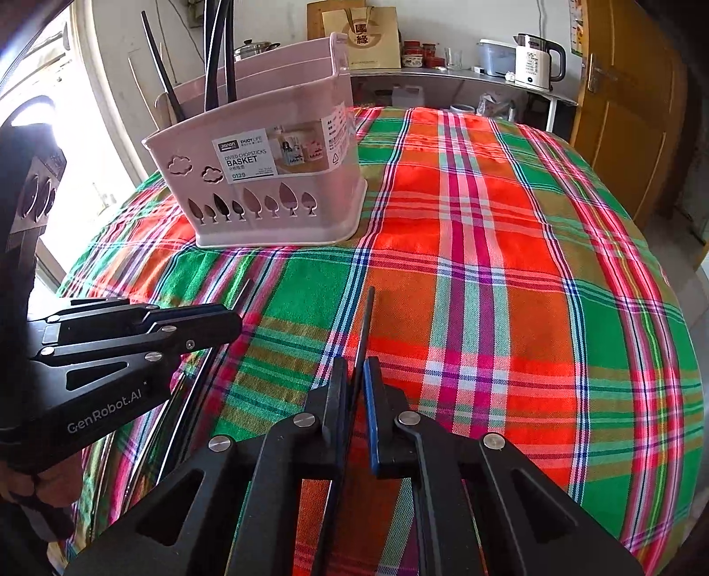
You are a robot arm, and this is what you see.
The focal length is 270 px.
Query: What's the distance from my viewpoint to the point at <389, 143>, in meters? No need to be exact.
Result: Its depth is about 0.28 meters.
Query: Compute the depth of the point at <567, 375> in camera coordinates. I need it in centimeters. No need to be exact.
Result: It's 10 centimeters away.
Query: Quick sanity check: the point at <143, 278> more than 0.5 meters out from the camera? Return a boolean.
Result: false
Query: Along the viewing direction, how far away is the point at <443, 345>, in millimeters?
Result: About 128 millimeters from the camera.
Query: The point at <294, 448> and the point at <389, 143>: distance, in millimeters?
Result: About 317 millimeters apart.
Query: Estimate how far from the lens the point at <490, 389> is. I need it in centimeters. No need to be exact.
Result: Roughly 11 centimeters from the viewpoint.
